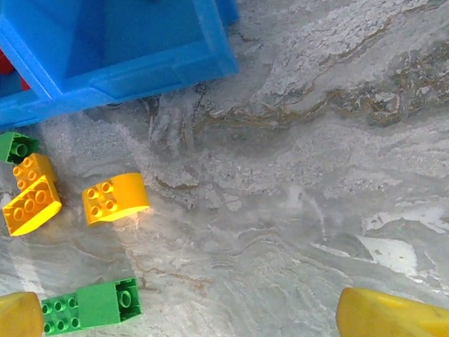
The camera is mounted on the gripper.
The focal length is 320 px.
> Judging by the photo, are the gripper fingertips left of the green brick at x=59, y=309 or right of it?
right
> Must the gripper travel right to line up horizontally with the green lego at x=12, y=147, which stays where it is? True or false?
false
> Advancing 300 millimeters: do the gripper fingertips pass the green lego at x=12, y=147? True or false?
true
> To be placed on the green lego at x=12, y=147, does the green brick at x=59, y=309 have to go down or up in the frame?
up
